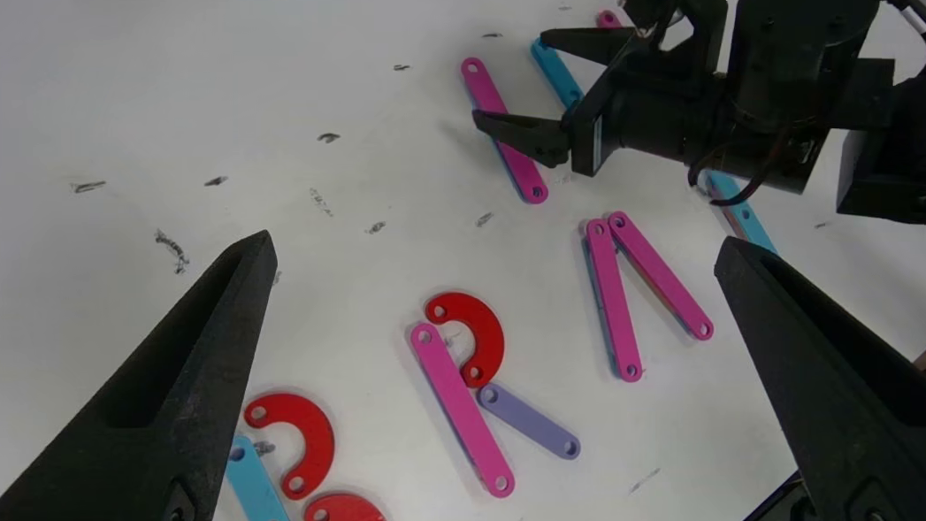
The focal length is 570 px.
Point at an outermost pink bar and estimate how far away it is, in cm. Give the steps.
Location: (644, 256)
Edges: (610, 215), (709, 337)
Span in pixels = √((709 - 610)² + (337 - 215)²) = 157 px
True span ≈ 13.2 cm
Depth = focal length · true span / span in pixels = 570 · 13.2 / 157 = 47.9 cm
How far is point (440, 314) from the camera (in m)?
0.414
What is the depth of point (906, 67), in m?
0.647
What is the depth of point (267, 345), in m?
0.375
